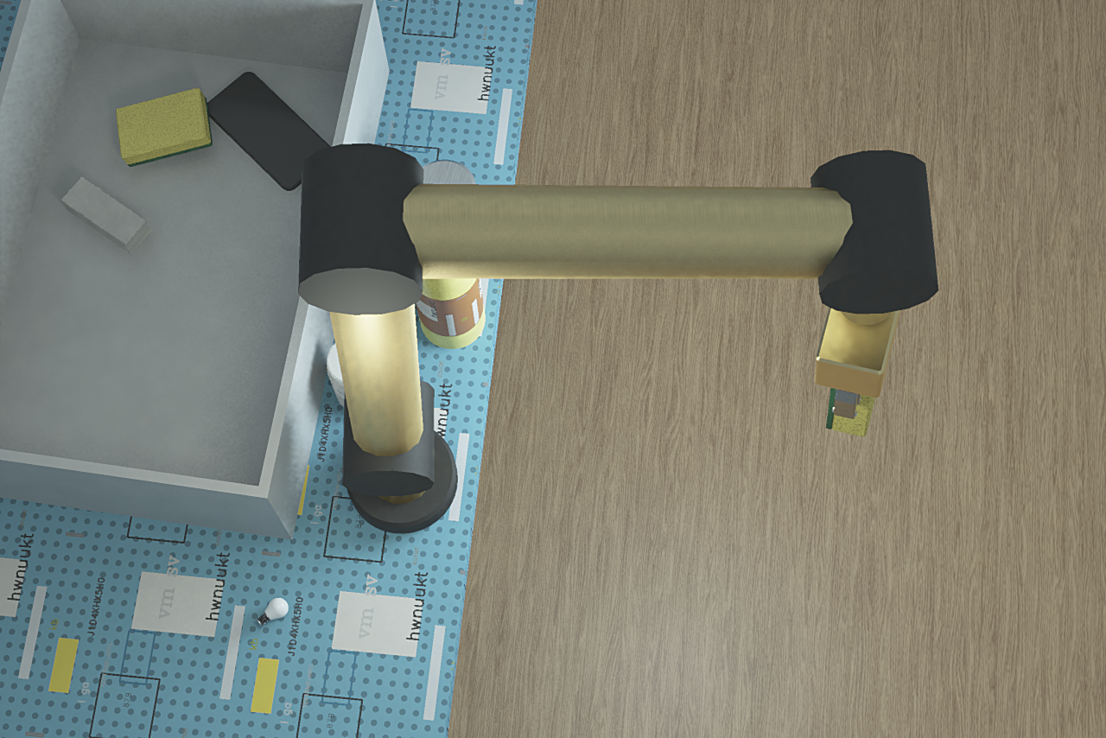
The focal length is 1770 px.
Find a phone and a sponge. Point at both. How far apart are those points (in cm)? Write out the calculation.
Phone: pixel (265, 129), depth: about 214.8 cm
Sponge: pixel (163, 127), depth: about 212.0 cm
Offset across the image: about 11.7 cm
Depth offset = 214.8 - 212.0 = 2.8 cm
Straight-line distance = sqrt(offset across the image^2 + depth offset^2) = sqrt(11.7^2 + 2.8^2) = 12.0 cm
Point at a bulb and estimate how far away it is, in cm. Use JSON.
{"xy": [274, 611], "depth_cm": 193.5}
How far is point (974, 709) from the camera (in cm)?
280.5
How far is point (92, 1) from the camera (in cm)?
211.1
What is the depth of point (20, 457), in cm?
184.2
